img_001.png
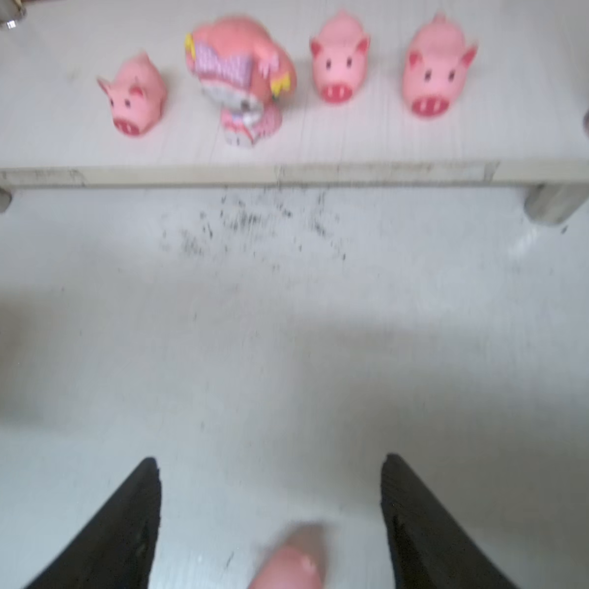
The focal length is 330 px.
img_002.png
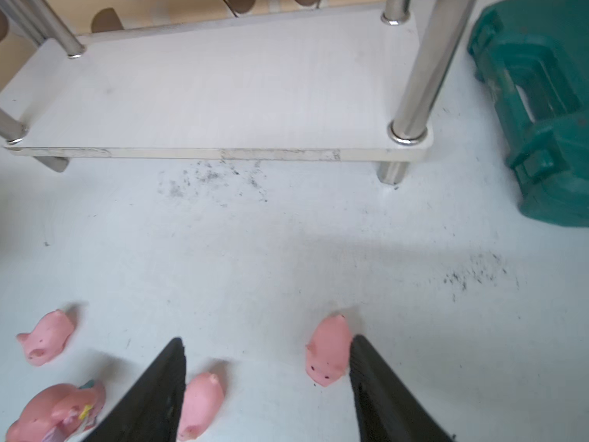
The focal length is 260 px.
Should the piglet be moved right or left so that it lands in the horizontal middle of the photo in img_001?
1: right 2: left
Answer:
1
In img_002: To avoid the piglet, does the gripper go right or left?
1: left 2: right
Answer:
2
